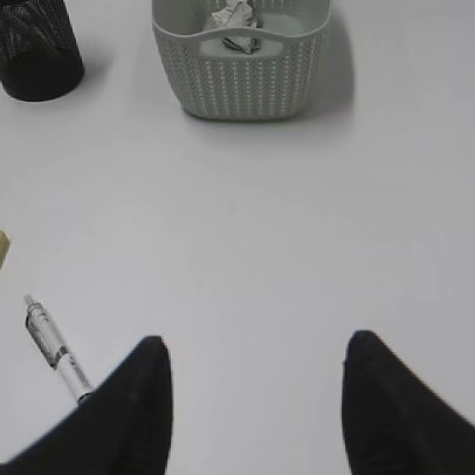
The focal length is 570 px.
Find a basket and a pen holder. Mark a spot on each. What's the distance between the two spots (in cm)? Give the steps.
Basket: pixel (218, 82), depth ≈ 47.6 cm
Pen holder: pixel (27, 34), depth ≈ 49.5 cm
Gap in the image plane ≈ 17.0 cm
Depth gap = 49.5 - 47.6 = 1.9 cm
Straight-line distance = √(gap in the image plane² + depth gap²) = √(17.0² + 1.9²) = 17.1 cm
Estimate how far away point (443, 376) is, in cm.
36.6
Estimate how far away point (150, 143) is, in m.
0.502
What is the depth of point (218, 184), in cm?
47.1
